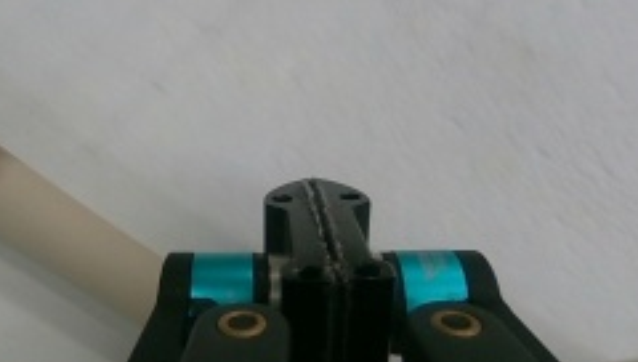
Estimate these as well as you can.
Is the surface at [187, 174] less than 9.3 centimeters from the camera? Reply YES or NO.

NO.

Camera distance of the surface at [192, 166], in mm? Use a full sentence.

The surface at [192, 166] appears at a camera distance of 128 millimeters.

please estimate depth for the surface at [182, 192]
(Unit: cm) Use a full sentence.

From where the picture was taken, the surface at [182, 192] is about 12.4 centimeters away.

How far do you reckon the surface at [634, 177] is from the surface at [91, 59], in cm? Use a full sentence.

Measured point to point, the surface at [634, 177] and the surface at [91, 59] are 13.4 centimeters apart.

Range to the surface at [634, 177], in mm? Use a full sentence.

From where the picture was taken, the surface at [634, 177] is about 146 millimeters away.

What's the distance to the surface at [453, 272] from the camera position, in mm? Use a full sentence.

The surface at [453, 272] sits 80 millimeters from the camera.

